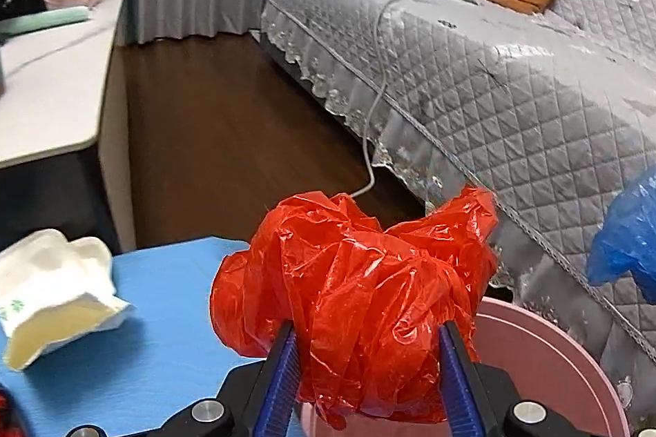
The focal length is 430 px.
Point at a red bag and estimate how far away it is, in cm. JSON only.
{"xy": [369, 297], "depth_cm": 11.1}
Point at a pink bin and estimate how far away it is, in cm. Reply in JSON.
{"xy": [552, 371], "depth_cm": 33.8}
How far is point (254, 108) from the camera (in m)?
1.26
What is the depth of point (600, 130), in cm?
46.2
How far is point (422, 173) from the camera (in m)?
0.79
